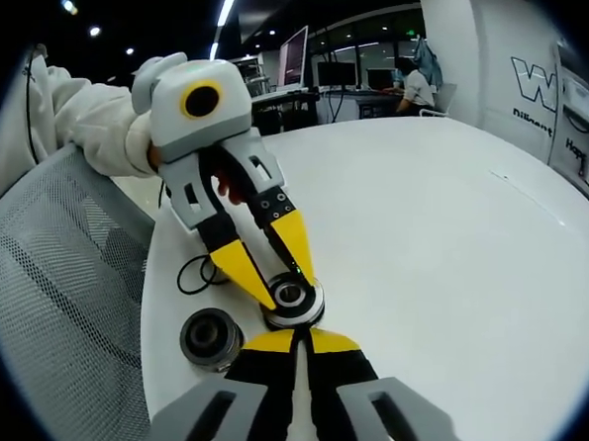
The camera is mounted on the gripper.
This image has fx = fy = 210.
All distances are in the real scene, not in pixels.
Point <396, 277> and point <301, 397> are 110mm apart.
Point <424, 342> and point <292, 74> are 813mm apart.
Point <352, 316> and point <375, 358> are 33mm apart.
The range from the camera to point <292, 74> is 630mm.
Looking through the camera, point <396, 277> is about 144mm away.
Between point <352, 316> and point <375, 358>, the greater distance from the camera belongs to point <352, 316>.
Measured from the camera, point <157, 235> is 237mm away.
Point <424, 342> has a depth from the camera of 98mm.
